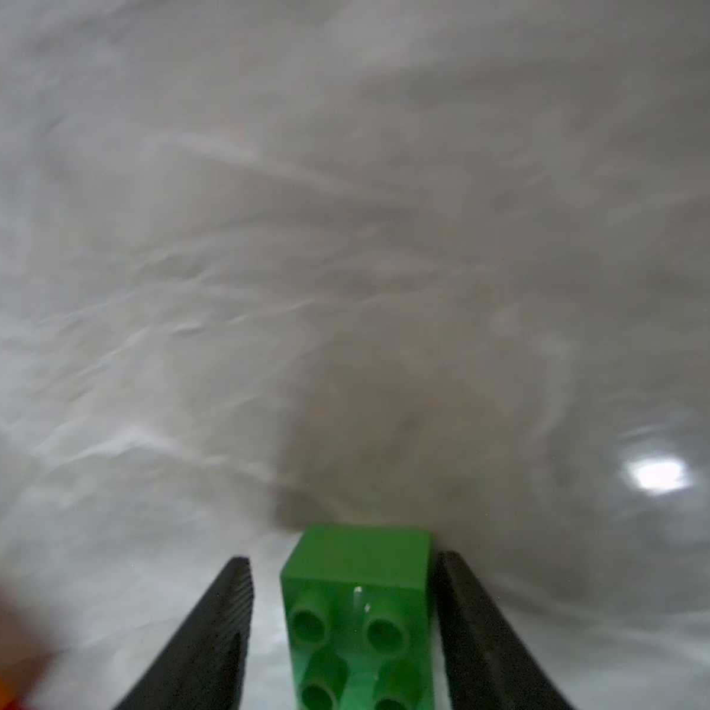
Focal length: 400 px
### Give the distance from the end effector fingertips to the green brick at pixel (360, 616). Measure in centimeters.
1.5 cm.

